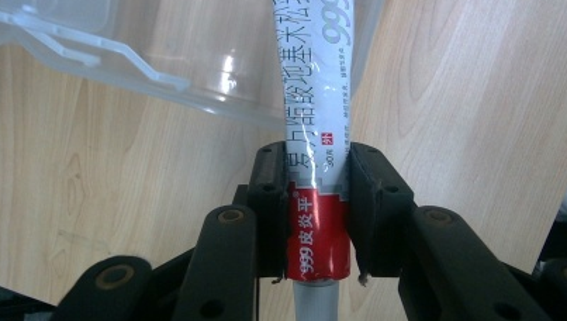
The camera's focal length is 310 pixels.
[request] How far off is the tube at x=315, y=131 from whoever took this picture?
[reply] 0.096 metres
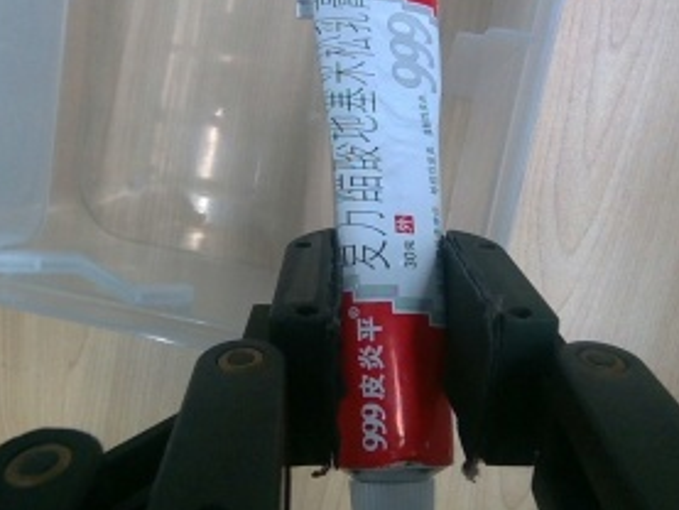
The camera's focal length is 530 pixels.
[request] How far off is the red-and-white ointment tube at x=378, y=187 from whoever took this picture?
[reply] 0.097 metres
